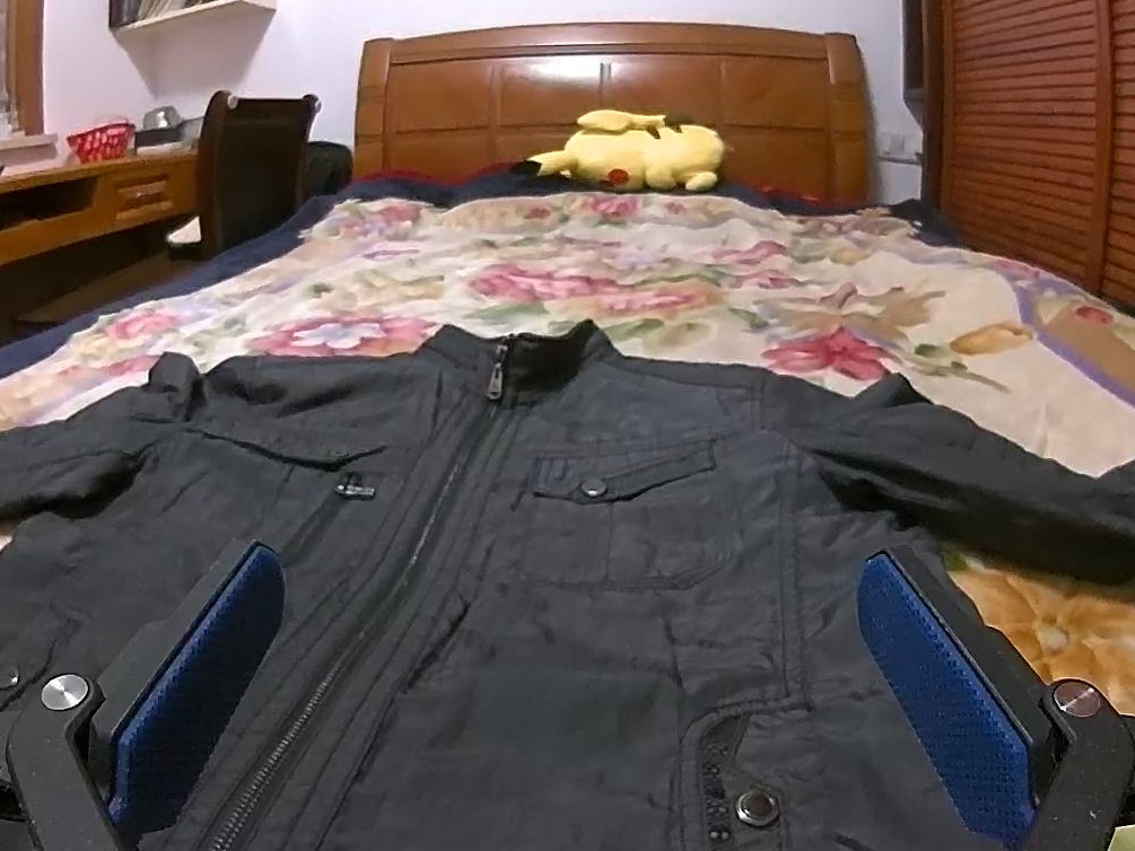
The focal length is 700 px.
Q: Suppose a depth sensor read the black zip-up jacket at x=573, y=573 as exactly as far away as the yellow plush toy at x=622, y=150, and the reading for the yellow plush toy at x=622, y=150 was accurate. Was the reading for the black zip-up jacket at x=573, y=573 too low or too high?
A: too high
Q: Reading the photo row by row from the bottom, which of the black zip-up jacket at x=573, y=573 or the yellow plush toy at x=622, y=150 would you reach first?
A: the black zip-up jacket
